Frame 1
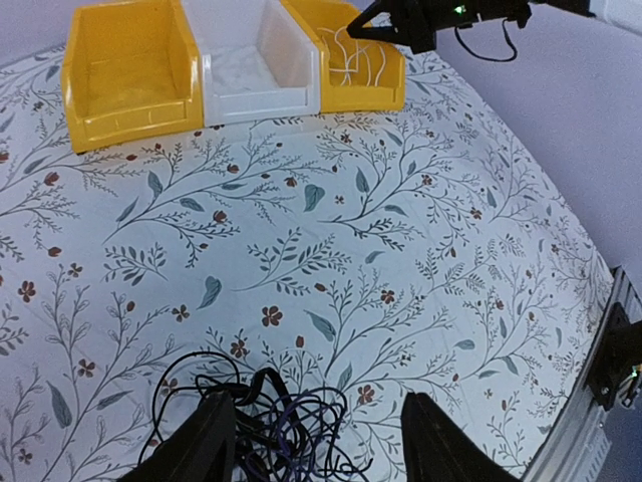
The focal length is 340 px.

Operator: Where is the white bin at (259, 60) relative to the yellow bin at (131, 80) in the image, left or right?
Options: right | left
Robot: right
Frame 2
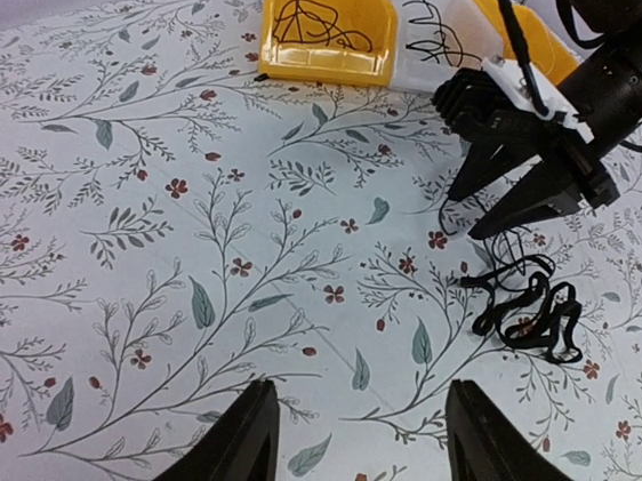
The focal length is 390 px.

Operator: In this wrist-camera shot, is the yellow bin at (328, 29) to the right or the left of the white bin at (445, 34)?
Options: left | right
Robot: left
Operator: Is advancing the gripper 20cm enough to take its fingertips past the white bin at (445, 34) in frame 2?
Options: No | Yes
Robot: No
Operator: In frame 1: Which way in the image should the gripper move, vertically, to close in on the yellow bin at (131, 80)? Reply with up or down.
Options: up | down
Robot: up
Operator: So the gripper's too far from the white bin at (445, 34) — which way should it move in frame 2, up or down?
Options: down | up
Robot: up
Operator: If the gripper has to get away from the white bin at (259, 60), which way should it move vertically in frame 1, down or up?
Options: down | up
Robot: down
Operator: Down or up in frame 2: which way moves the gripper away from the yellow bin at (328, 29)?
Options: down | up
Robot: down
